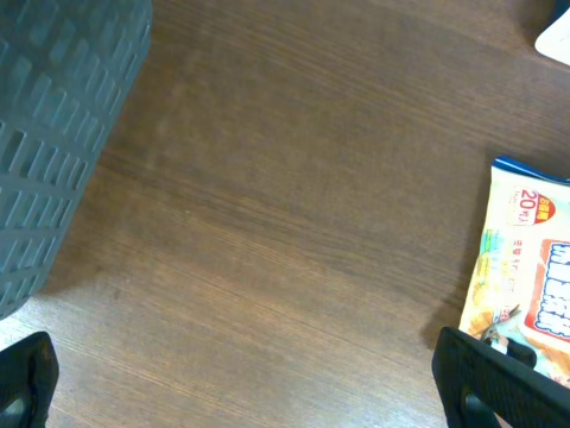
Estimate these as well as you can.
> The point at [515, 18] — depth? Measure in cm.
42.8
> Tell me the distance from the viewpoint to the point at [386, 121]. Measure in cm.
40.8
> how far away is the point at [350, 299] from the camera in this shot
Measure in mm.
390
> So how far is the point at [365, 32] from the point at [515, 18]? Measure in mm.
159
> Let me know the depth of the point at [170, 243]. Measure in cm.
37.8
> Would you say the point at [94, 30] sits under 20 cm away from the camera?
no
